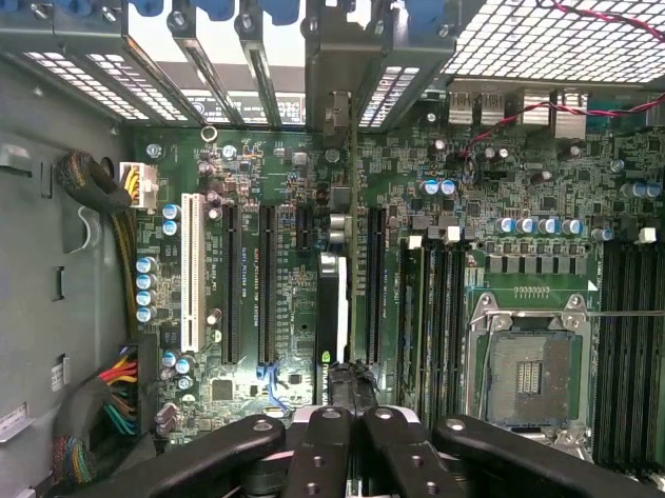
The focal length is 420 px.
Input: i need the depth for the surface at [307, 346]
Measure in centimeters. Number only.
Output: 23.9
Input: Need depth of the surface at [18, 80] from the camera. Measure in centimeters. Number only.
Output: 14.6
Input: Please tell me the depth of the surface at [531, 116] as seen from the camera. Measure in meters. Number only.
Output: 0.215
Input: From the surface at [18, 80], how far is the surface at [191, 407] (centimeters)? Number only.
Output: 17.8
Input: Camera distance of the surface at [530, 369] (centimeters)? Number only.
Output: 24.7
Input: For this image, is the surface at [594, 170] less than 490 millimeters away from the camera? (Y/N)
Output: Y
